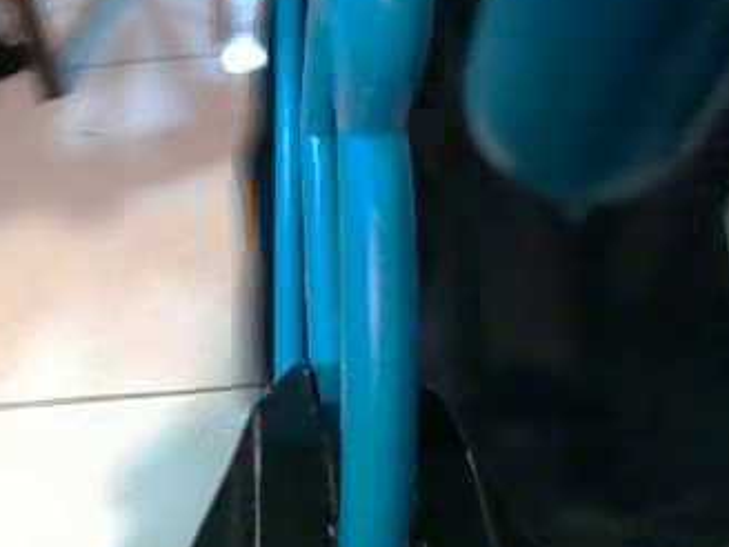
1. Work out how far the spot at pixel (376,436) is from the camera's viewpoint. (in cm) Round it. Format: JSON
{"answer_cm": 7}
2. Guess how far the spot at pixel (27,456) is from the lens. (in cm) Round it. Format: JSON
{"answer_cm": 87}
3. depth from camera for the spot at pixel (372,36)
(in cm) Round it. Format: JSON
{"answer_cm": 7}
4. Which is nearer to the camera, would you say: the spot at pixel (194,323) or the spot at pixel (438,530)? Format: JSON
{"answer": "spot at pixel (438,530)"}
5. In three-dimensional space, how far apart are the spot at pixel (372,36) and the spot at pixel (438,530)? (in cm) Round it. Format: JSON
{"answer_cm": 4}
